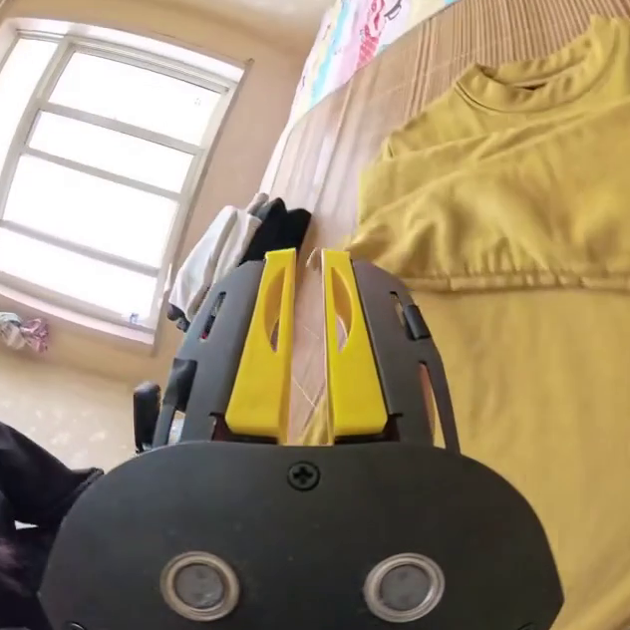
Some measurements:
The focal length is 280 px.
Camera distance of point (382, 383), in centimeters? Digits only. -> 7.3
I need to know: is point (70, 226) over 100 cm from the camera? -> Yes
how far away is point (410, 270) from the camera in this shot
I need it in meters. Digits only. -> 0.285
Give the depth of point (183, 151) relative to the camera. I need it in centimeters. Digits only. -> 129.7
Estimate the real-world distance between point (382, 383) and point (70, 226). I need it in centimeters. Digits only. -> 200.8
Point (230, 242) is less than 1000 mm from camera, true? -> Yes
